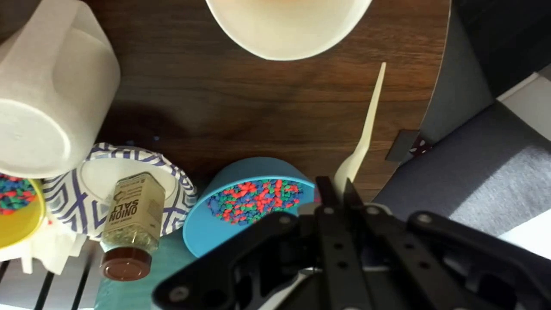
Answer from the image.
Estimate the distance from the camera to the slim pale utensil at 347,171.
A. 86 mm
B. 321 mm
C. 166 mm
C. 166 mm
